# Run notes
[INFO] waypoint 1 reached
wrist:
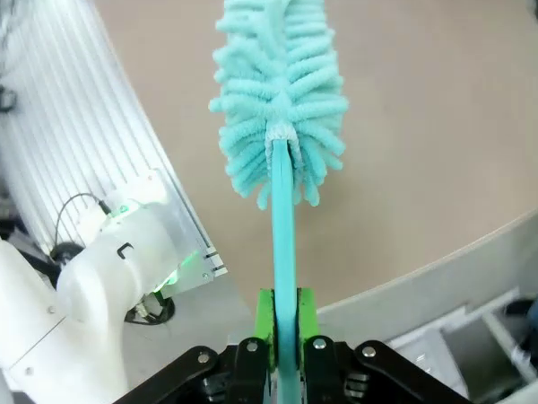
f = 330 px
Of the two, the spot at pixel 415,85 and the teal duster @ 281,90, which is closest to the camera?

the teal duster @ 281,90

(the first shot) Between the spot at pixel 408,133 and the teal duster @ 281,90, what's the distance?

approx. 11.4 inches

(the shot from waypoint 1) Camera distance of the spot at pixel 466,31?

approx. 12.6 inches

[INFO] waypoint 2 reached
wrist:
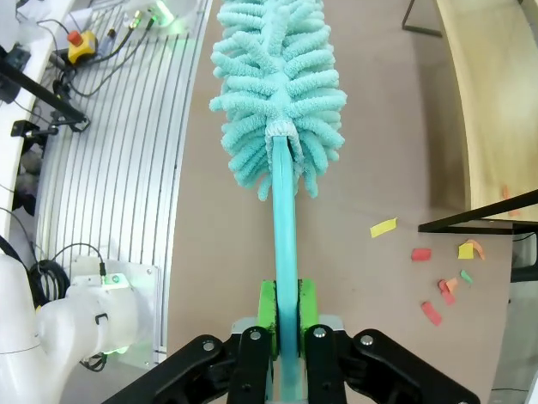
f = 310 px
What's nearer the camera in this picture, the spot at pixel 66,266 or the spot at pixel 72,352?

the spot at pixel 72,352

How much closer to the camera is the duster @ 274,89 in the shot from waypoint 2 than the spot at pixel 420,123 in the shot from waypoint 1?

9.1 inches

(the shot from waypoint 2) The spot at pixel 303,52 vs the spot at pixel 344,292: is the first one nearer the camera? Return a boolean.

true

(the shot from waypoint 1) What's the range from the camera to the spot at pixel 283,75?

approx. 5.6 inches

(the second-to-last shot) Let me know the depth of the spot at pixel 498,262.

approx. 47.7 inches

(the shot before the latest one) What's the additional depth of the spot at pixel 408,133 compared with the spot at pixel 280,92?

approx. 9.2 inches

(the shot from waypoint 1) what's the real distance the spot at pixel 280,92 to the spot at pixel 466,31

approx. 13.8 inches

